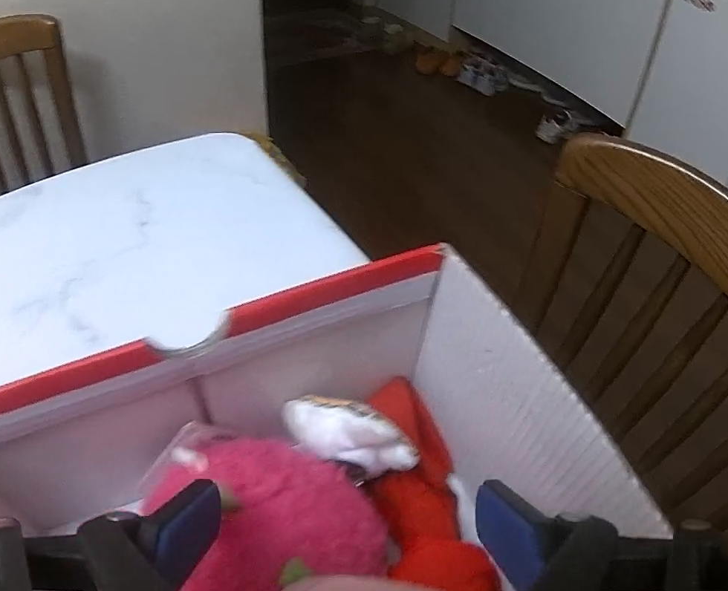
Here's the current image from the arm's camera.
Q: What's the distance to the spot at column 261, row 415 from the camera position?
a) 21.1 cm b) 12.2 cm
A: a)
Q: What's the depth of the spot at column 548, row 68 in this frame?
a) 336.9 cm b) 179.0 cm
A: b)
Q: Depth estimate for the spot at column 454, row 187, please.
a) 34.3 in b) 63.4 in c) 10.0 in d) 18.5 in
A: b)
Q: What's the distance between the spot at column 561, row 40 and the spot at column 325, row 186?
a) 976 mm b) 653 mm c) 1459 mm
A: a)
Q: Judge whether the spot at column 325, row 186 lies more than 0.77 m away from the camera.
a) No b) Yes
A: b)
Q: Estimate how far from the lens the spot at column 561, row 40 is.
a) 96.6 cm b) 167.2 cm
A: b)
